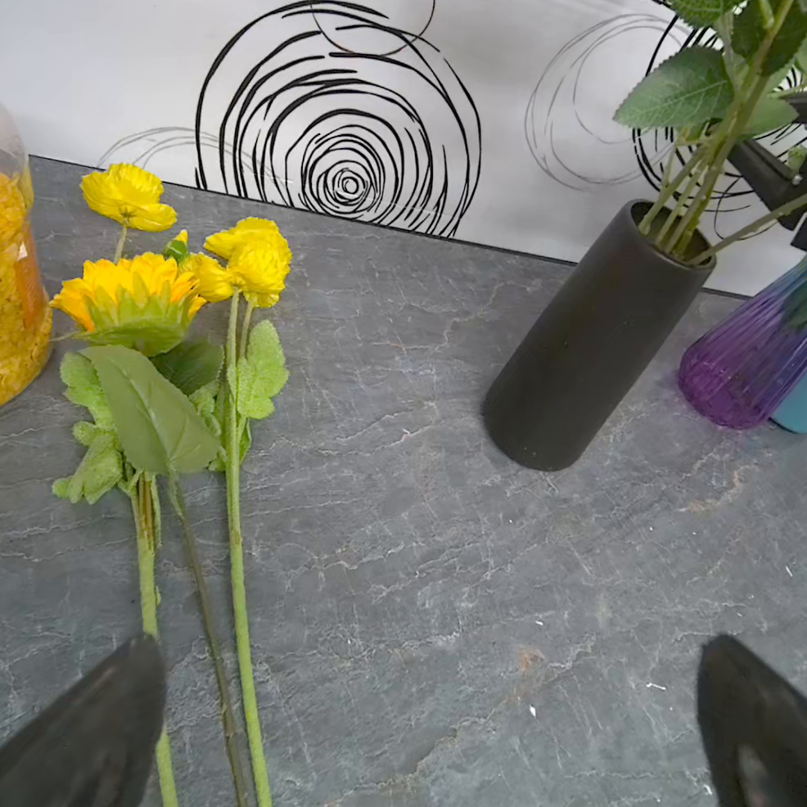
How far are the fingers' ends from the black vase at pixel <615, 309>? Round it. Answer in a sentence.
Measured from the fingertips, the black vase at pixel <615, 309> is 30cm away.
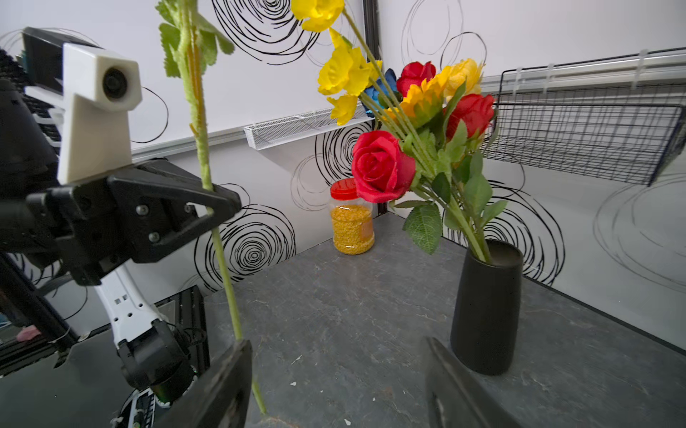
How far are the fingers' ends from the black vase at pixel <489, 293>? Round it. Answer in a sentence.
Measured from the fingertips, the black vase at pixel <489, 293> is 34cm away.
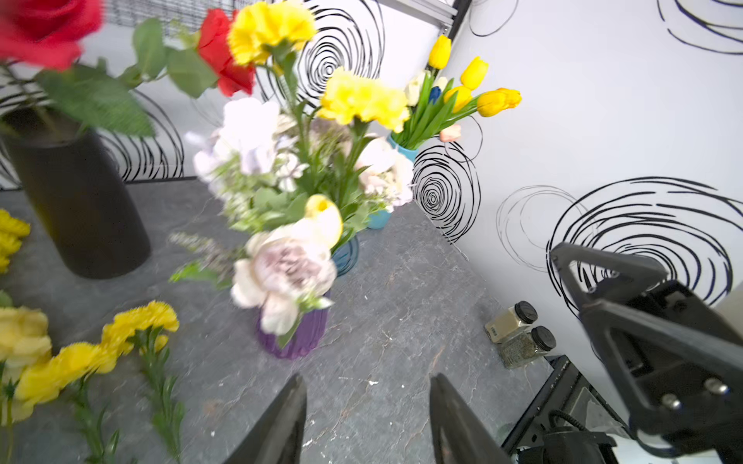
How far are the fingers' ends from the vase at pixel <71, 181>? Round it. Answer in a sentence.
Measured from the fingertips, the vase at pixel <71, 181> is 39cm away.
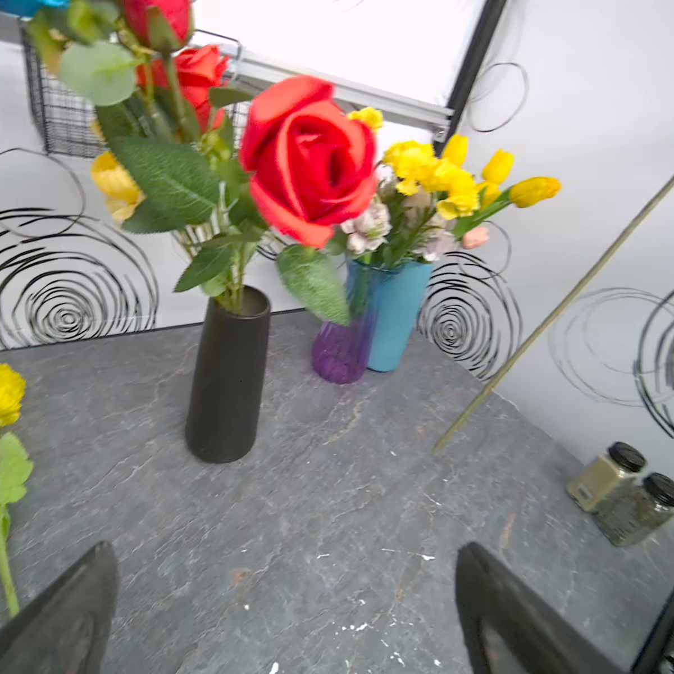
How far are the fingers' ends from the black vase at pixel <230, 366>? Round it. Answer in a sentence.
Measured from the fingertips, the black vase at pixel <230, 366> is 33cm away.
